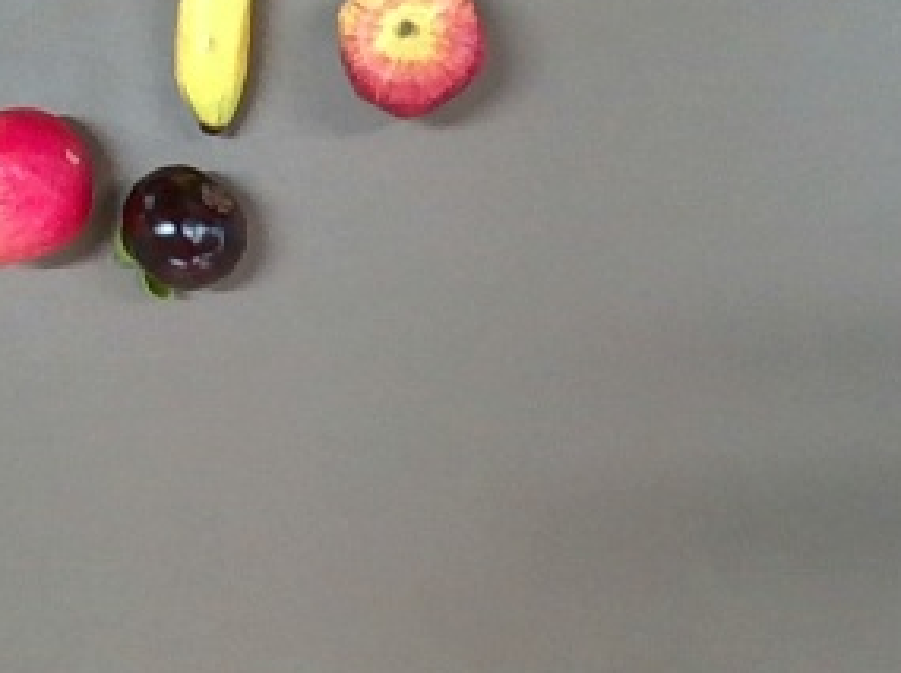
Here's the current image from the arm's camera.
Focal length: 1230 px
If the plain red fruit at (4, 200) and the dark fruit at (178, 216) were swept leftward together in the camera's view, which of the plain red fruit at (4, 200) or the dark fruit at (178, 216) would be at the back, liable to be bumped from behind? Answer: the dark fruit
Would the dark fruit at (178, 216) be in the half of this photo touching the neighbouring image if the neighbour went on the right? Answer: no
